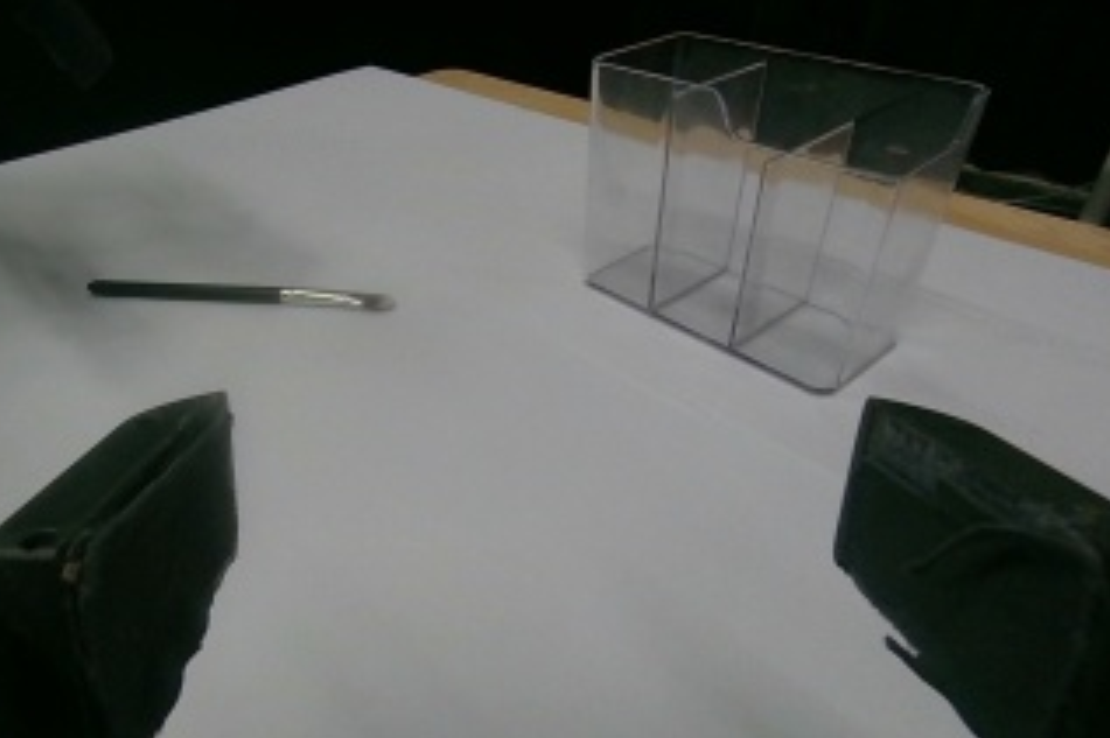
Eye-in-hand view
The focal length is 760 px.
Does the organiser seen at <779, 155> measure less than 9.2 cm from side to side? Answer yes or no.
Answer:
no
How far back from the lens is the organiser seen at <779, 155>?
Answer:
25.6 cm
